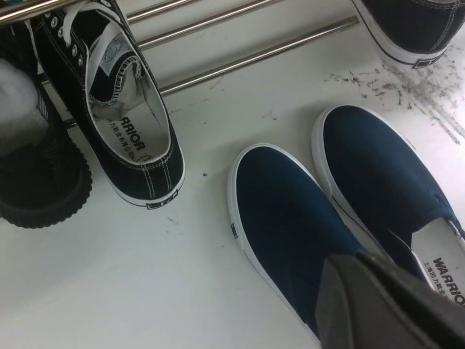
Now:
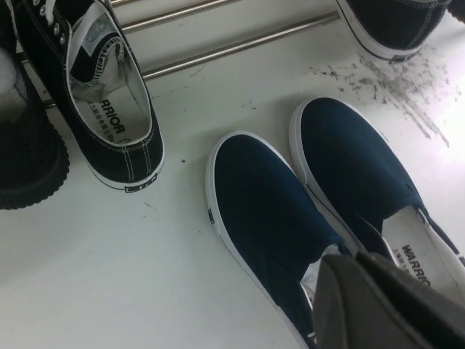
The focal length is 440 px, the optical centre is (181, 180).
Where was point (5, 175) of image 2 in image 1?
[29, 195]
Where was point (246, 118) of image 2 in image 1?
[267, 128]
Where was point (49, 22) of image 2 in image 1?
[67, 43]
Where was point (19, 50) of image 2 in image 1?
[40, 71]
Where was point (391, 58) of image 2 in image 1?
[414, 62]
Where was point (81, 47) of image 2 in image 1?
[99, 67]
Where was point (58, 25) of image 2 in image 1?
[76, 46]
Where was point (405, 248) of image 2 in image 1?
[436, 261]
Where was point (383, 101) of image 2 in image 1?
[408, 106]
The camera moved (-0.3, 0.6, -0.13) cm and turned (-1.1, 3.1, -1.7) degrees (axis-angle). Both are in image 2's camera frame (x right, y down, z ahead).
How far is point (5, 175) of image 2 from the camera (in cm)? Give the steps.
Match in image 1: (29, 195)
Lens distortion: small
With the camera's turn undone = (29, 195) rotated by (1.1, -3.1, 1.7) degrees = (2, 182)
Parallax in y = 182 - 175 = 7 px, too small to triangulate
Depth by eye ~ 35.1 cm
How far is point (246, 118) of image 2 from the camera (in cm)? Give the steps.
Match in image 1: (267, 128)
Lens distortion: small
With the camera's turn undone = (267, 128) rotated by (1.1, -3.1, 1.7) degrees = (244, 122)
Parallax in y = 122 - 118 = 4 px, too small to triangulate
Depth by eye ~ 53.9 cm
